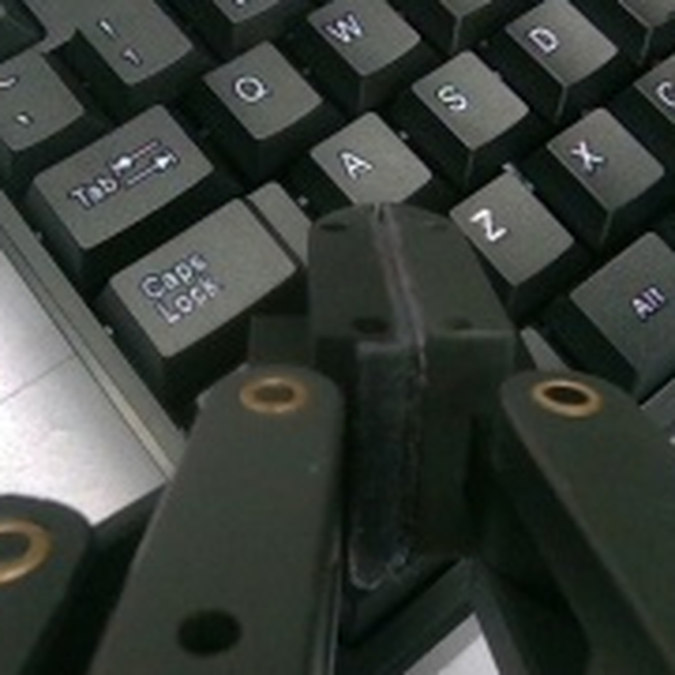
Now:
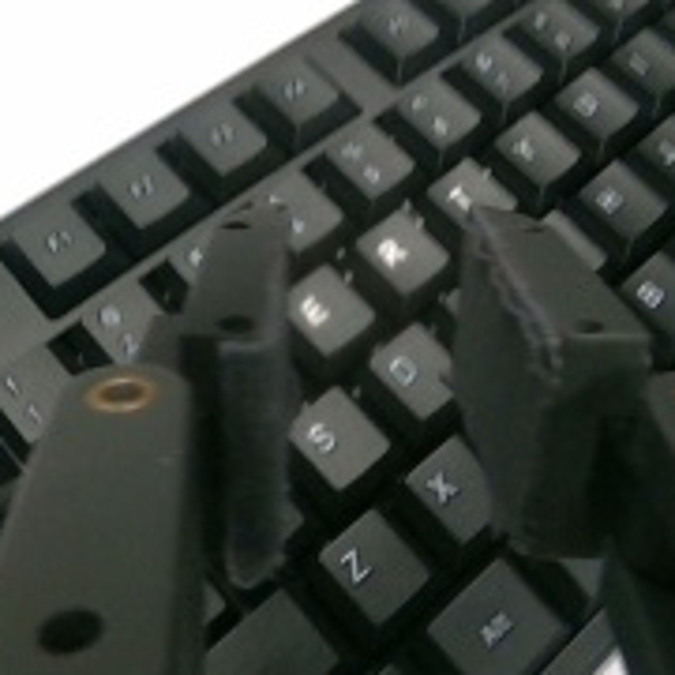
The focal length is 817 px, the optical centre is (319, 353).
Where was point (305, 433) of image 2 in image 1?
[433, 93]
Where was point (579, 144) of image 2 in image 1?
out of view
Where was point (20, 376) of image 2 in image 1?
[117, 21]
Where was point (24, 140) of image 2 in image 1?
out of view
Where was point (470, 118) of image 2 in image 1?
out of view
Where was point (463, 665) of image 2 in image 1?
[610, 334]
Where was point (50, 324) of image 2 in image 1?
out of view
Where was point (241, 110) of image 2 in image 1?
out of view
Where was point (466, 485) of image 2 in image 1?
[614, 157]
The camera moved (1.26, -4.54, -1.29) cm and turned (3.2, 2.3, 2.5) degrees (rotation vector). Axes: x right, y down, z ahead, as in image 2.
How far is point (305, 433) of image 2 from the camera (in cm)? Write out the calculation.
In image 1: (433, 93)
Lens distortion: small
Without the rotation = (433, 93) rotated by (-3.2, -2.3, -2.5) degrees = (388, 140)
Parallax in y = 140 - 433 = -293 px
Pixels from centre = 140 - 353 = -213 px
Depth = (focal length × move down - pixels from centre × move ahead) / parallax = (817 × (-4.54) - (-213) × (-1.29)) / (-293) = (-3709.18 - 274.77) / (-293) = -3983.95 / (-293) = 13.6 cm
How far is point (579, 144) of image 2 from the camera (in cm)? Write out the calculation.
In image 1: out of view, so can't triangulate
Depth by eye ≈ 16.7 cm
